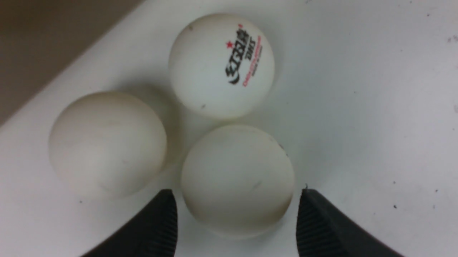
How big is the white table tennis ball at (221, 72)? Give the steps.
True size ≈ 3.7 cm
Endpoints: (221, 14), (221, 119)
Size in pixels = 119 - 14 = 105 px
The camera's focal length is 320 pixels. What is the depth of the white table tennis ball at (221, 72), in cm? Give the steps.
Distance = focal length × true size / size in pixels = 320 × 3.7 / 105 = 11.3 cm
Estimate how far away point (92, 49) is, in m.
0.150
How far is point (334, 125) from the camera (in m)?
0.139
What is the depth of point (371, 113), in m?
0.140
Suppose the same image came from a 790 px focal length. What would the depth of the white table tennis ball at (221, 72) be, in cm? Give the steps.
Distance = focal length × true size / size in pixels = 790 × 3.7 / 105 = 27.8 cm
